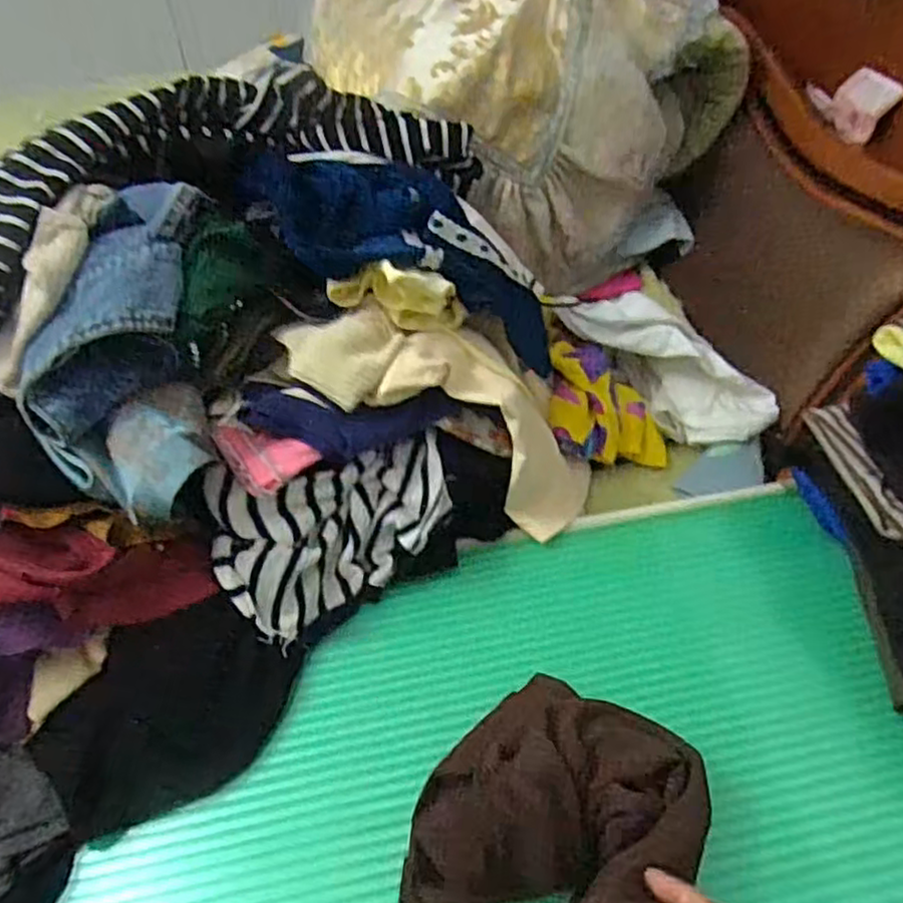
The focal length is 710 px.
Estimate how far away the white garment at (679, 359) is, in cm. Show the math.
Edge pixels: (591, 302), (744, 441)
Actual span ≈ 23.8 cm
Apparent span = √((744 - 591)² + (441 - 302)²) = 207 px
Distance from the camera = focal length · actual span / apparent span = 710 · 23.8 / 207 = 81.6 cm
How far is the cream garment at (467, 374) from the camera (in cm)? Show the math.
Edge pixels: (293, 324), (581, 514)
Actual span ≈ 32.7 cm
Apparent span = √((581 - 293)² + (514 - 324)²) = 345 px
Distance from the camera = focal length · actual span / apparent span = 710 · 32.7 / 345 = 67.3 cm
